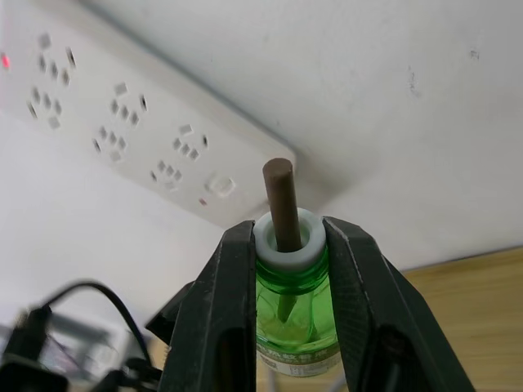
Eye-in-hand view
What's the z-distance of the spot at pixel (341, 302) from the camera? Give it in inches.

3 in

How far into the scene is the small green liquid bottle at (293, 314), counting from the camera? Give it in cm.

9 cm

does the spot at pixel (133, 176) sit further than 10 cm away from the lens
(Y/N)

Y

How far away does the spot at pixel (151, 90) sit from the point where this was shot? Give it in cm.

18 cm

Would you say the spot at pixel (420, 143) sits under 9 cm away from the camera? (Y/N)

N

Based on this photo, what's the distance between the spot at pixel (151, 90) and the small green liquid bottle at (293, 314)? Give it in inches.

6 in

